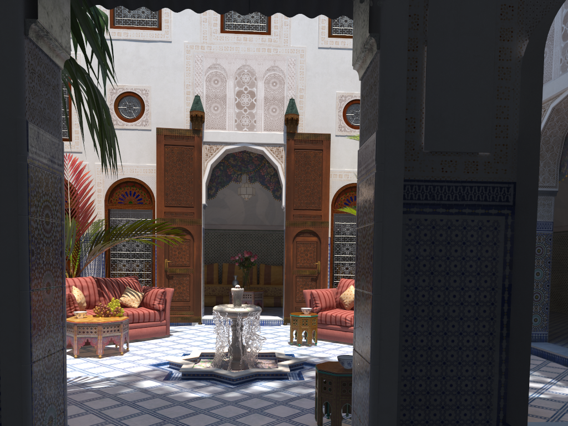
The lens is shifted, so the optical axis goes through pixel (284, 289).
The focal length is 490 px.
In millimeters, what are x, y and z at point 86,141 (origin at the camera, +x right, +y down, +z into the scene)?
(-2517, -1897, 6202)

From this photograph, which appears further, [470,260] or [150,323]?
[150,323]

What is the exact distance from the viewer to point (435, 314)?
186 cm

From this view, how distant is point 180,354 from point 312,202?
2873 mm

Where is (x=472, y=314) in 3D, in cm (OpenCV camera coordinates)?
(73, 10, 187)

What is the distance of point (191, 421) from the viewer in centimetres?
264

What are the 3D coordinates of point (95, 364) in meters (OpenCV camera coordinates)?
(-1.57, 0.62, 4.03)

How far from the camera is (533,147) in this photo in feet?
5.71

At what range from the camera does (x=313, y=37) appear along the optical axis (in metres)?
6.29

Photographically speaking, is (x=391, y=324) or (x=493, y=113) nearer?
(x=391, y=324)

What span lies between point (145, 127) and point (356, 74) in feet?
9.27

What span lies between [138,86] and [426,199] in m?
5.45

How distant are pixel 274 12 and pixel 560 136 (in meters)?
3.47

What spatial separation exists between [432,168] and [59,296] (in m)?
1.44

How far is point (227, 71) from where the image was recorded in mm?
6245

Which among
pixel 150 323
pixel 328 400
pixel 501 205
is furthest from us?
pixel 150 323

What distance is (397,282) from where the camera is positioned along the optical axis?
1.56m

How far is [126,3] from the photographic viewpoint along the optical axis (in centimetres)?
239

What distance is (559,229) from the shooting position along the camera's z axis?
26.1 ft

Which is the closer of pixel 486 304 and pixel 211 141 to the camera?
pixel 486 304

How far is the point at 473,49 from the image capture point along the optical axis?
1.80 m

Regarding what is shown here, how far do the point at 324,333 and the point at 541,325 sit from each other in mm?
2185

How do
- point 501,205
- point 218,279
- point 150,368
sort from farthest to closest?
point 218,279, point 150,368, point 501,205
